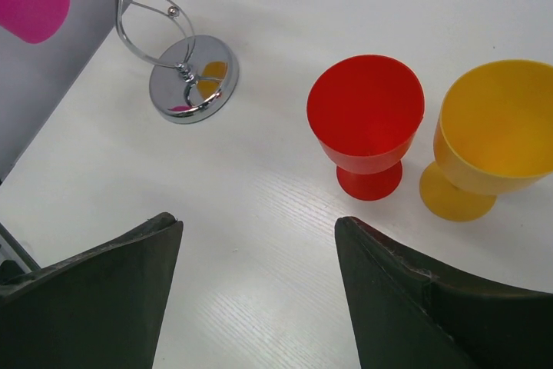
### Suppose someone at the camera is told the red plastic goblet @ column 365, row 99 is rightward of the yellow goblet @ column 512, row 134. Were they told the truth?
No.

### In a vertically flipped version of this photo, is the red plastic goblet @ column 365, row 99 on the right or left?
Right.

